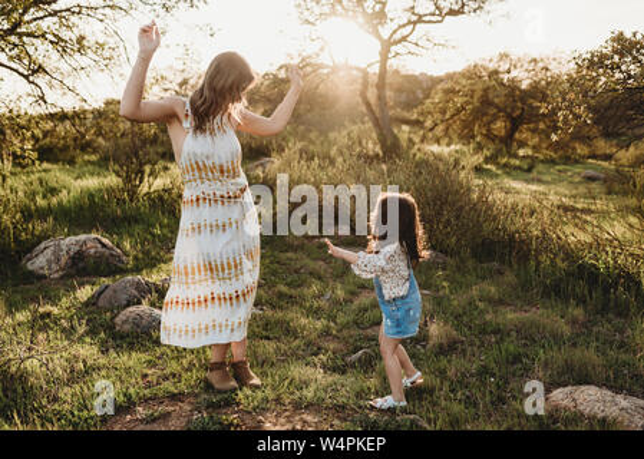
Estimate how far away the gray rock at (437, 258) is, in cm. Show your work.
Edges: (429, 255), (447, 262)
True span ~ 27.2 cm
Apparent span = sqrt((447 - 429)**2 + (262 - 255)**2) = 19 px
Focal length ~ 470 px
Distance = focal length * true span / apparent span = 470 * 27.2 / 19 = 672.8 cm
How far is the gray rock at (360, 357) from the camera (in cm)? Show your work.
Edges: (347, 363), (372, 350)
True span ~ 23.7 cm
Apparent span = sqrt((372 - 347)**2 + (363 - 350)**2) = 28 px
Distance = focal length * true span / apparent span = 470 * 23.7 / 28 = 397.8 cm
